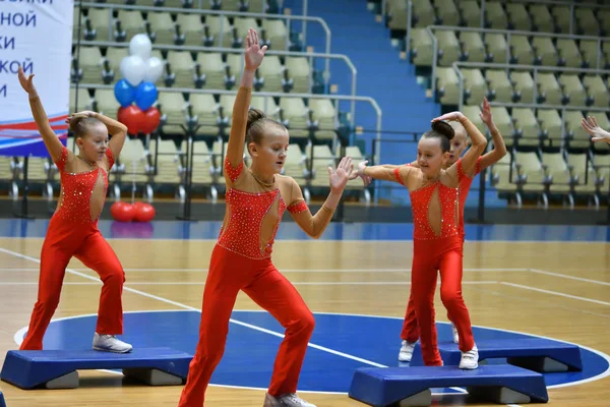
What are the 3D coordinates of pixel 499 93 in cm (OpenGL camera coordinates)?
(369, 209, -2116)

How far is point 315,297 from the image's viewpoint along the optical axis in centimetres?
995

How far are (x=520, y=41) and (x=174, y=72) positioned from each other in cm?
765

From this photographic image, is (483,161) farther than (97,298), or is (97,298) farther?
(97,298)

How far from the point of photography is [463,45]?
2192cm

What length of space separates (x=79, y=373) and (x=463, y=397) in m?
2.23

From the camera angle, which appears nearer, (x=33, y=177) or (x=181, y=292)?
(x=181, y=292)

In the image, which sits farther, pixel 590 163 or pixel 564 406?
pixel 590 163

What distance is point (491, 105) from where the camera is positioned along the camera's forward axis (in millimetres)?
20562

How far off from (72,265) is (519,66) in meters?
12.0

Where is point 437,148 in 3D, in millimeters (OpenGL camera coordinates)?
(769, 321, -6473)

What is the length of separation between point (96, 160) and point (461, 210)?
2301 millimetres

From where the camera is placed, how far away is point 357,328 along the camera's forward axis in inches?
333

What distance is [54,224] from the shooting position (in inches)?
255

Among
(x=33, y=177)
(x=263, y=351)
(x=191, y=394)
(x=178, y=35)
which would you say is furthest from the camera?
(x=178, y=35)

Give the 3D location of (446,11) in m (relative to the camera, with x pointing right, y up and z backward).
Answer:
(2.89, 3.90, -22.72)

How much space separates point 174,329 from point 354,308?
6.25ft

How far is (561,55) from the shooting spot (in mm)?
22953

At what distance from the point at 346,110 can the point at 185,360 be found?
14.8 metres

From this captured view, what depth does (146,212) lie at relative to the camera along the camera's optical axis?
16.0 metres

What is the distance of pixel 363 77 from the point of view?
21.5 meters

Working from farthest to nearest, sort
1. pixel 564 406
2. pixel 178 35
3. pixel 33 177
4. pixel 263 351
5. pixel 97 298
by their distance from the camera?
pixel 178 35, pixel 33 177, pixel 97 298, pixel 263 351, pixel 564 406

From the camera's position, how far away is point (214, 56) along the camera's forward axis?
19125 millimetres
